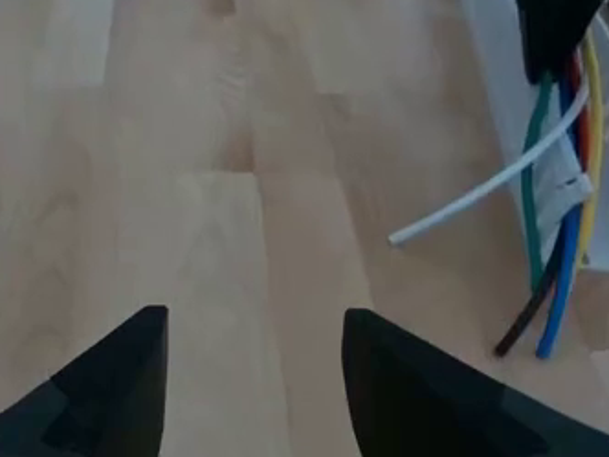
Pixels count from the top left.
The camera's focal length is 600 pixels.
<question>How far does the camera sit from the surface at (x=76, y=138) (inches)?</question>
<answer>12.5 inches</answer>
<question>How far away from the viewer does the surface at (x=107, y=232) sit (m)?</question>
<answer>0.279 meters</answer>
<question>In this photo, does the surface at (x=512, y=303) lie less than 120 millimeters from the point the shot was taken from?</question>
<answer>no</answer>
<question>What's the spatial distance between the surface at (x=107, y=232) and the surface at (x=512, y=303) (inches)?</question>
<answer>7.4 inches</answer>
